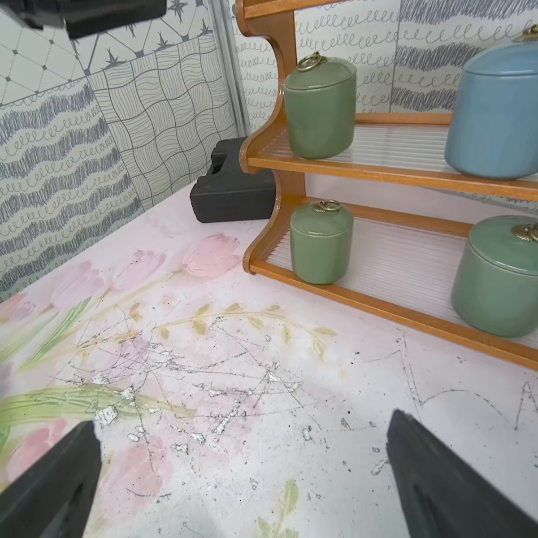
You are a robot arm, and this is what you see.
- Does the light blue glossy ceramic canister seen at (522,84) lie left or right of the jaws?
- Right
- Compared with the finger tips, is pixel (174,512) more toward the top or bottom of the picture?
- Bottom
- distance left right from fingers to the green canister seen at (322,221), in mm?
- 90 mm right
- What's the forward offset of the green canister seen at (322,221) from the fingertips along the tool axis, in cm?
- 27.0 cm
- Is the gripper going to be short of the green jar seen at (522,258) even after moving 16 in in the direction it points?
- No
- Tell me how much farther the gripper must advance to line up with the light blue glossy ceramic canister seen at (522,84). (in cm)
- 17.5 cm
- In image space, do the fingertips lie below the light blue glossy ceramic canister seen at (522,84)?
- Yes
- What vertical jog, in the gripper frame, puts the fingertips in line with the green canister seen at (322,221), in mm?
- 28 mm down
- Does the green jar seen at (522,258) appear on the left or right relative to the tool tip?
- Right
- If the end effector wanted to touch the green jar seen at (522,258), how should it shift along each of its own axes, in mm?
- 236 mm right; 23 mm down; 169 mm forward
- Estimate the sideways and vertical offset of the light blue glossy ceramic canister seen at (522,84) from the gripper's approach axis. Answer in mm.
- 192 mm right; 97 mm up
